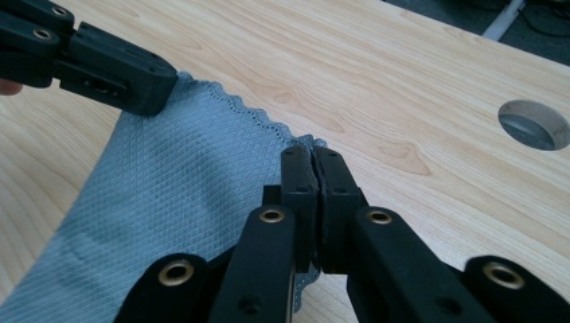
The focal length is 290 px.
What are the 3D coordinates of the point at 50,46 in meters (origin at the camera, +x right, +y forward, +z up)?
(-0.080, 0.098, 0.039)

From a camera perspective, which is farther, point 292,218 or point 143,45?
point 143,45

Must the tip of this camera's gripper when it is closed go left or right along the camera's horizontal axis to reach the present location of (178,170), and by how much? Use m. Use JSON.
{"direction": "left", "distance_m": 0.048}

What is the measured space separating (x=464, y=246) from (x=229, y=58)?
23.7cm

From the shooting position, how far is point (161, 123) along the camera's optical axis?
0.112 meters

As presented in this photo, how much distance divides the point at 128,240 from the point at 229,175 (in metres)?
0.048

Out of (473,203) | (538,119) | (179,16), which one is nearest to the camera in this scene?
(473,203)

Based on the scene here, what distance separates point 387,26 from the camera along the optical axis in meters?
0.290

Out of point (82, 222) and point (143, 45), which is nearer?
point (82, 222)

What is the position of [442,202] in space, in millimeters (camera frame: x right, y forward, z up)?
(102, 188, -27)

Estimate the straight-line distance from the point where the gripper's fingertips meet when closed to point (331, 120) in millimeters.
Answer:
124

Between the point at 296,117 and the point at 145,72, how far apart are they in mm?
130

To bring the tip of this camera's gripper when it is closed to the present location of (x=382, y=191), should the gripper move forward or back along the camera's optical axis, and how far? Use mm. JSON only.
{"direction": "forward", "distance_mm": 81}

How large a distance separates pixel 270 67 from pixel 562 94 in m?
0.240

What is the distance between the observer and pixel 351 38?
28.2 cm

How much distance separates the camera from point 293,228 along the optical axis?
6.7 cm

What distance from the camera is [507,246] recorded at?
0.562 ft

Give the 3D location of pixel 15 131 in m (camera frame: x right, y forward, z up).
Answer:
(-0.215, 0.232, 0.024)

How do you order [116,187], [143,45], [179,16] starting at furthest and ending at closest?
[179,16] > [143,45] > [116,187]

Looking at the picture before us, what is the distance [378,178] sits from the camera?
0.652ft

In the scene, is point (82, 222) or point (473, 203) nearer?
point (82, 222)

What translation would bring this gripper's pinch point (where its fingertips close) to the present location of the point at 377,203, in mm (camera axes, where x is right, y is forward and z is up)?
(51, 76, -21)

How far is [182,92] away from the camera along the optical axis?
12.2 centimetres

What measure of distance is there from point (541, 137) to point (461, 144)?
65mm

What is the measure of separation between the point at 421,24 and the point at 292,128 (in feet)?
0.604

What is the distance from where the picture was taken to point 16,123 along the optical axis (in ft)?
0.776

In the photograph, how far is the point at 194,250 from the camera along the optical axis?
0.367ft
